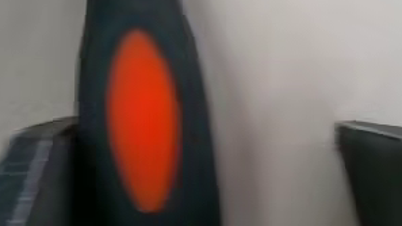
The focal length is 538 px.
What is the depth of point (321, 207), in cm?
10.3
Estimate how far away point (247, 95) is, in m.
0.11
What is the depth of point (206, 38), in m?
0.12
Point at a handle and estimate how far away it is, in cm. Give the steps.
Position in the image: (141, 117)
Edges: (78, 100), (203, 84)
Size in the image = sqrt((203 - 78)^2 + (100 - 84)^2) = 126 px
True size: about 2.3 cm
Distance = focal length * true size / size in the image = 538 * 2.3 / 126 = 9.8 cm
